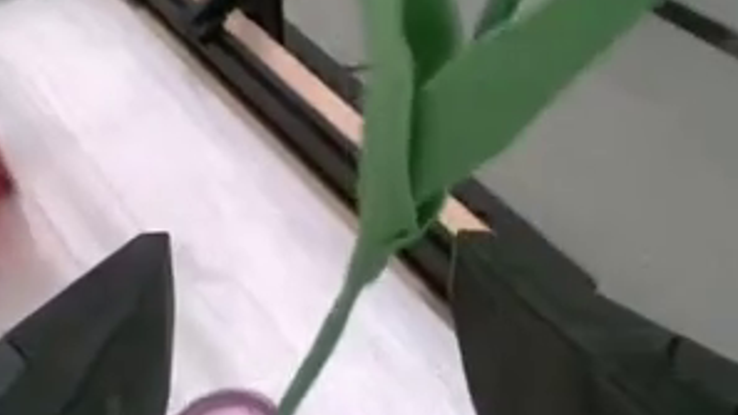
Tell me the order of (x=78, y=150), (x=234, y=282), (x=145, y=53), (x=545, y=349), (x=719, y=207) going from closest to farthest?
(x=545, y=349) → (x=234, y=282) → (x=78, y=150) → (x=145, y=53) → (x=719, y=207)

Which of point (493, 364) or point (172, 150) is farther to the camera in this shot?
point (172, 150)

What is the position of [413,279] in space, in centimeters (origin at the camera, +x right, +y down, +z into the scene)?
(1.9, 3.2, 38.0)

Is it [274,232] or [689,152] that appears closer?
[274,232]

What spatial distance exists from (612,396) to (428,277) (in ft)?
1.01

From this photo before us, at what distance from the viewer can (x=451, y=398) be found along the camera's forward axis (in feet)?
1.14

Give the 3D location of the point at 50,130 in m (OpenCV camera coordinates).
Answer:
(-0.177, -0.042, 0.425)

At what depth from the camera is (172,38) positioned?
18.67 inches

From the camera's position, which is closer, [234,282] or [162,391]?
[162,391]

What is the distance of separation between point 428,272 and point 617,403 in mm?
307

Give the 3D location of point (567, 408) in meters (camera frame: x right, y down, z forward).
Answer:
(0.018, 0.019, 0.081)

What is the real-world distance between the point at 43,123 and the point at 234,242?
139 millimetres

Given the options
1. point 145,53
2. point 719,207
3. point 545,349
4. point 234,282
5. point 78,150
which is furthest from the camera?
point 719,207

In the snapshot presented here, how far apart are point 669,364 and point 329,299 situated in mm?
302

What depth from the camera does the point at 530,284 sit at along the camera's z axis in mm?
92

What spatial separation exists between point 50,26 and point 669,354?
477 mm

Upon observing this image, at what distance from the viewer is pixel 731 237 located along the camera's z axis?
4.764 feet

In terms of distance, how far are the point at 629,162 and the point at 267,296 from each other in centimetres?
128.5

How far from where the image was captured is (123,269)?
8.8 centimetres

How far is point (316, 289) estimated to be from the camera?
0.38 m

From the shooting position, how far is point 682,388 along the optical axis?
0.07 meters

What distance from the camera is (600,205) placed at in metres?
1.48

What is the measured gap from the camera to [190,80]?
45.3cm
